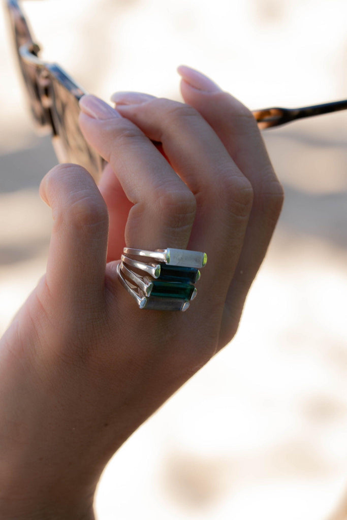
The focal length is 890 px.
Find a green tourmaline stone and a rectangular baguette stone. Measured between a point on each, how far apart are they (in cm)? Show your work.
Green tourmaline stone: pixel (172, 289), depth ≈ 27.6 cm
Rectangular baguette stone: pixel (164, 304), depth ≈ 27.9 cm
Offset across the image ≈ 0.5 cm
Depth offset = 27.9 - 27.6 = 0.3 cm
Straight-line distance = sqrt(offset across the image^2 + depth offset^2) = sqrt(0.5^2 + 0.3^2) = 0.6 cm
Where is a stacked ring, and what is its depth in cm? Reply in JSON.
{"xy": [160, 277], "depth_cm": 27.2}
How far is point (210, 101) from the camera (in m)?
0.33
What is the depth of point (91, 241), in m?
0.28
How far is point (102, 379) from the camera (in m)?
0.30
